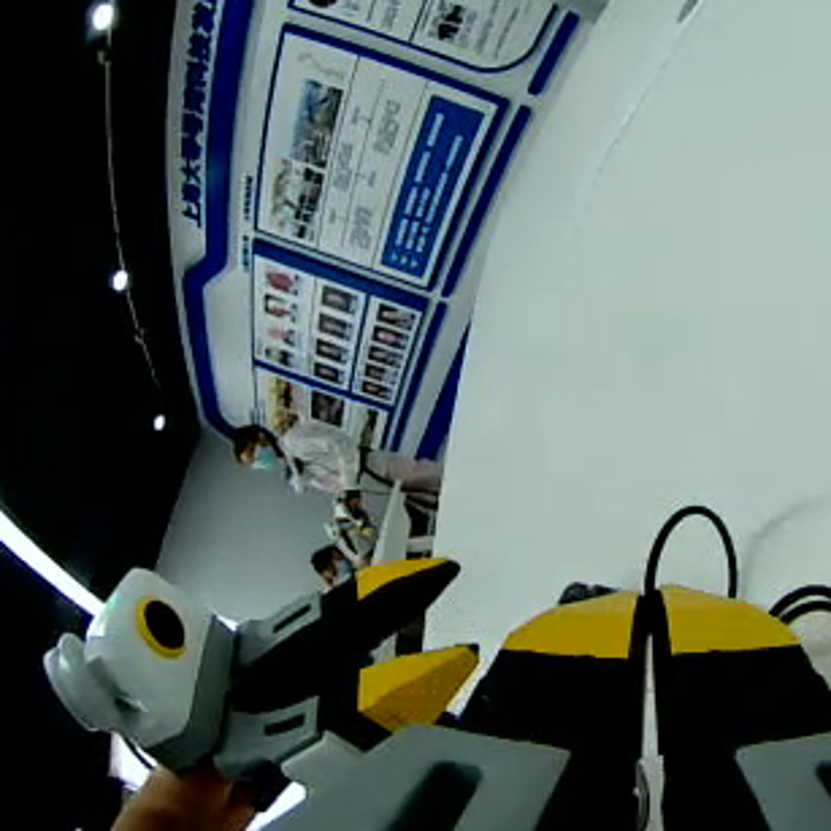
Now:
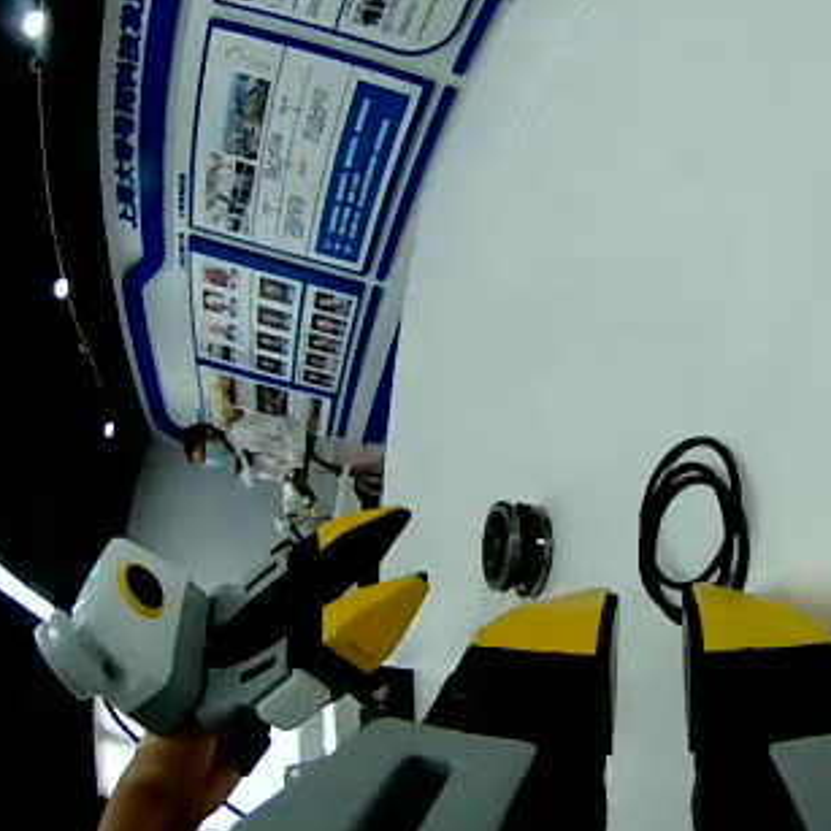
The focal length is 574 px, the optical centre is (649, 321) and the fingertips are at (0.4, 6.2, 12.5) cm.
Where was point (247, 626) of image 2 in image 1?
[275, 673]
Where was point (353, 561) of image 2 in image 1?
[394, 611]
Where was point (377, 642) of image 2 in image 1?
[420, 715]
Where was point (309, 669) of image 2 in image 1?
[342, 734]
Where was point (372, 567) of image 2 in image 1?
[415, 615]
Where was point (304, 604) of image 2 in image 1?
[339, 661]
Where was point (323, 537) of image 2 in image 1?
[363, 585]
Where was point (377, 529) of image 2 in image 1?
[422, 581]
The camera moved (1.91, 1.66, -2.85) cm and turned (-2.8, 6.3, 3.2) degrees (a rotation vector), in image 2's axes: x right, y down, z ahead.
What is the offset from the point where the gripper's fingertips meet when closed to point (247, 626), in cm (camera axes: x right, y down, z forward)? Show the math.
Match in image 1: (275, 673)
Lens distortion: too large to triangulate
Depth by eye ≈ 19.0 cm
Right of the camera ≈ -18.7 cm
Down from the camera ≈ 14.2 cm
Offset = (right, down, depth) − fingertips = (-18.7, 14.2, 19.0) − (0.4, 6.2, 12.5) = (-19.1, 8.0, 6.5) cm
Between the fingers? no
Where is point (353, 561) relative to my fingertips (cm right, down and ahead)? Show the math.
Match in image 1: (394, 611)
Lens distortion: too large to triangulate
Depth by eye ≈ 21.3 cm
Right of the camera ≈ -13.1 cm
Down from the camera ≈ 10.6 cm
Offset = (right, down, depth) − fingertips = (-13.1, 10.6, 21.3) − (0.4, 6.2, 12.5) = (-13.5, 4.4, 8.8) cm
Between the fingers? no
